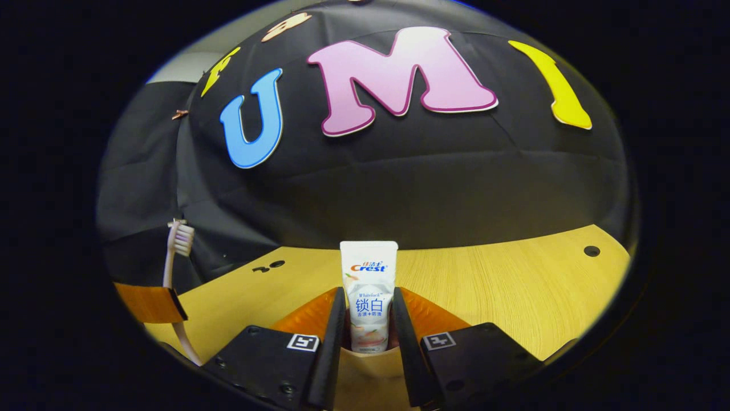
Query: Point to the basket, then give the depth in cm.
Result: not in the image
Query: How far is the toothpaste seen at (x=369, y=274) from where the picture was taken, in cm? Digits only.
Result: 13.1
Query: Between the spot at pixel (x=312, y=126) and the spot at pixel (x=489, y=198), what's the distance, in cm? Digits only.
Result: 42.1
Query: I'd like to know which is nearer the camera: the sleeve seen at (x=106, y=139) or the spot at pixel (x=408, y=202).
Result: not in view
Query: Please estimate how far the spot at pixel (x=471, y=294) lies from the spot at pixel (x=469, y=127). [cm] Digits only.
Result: 33.1
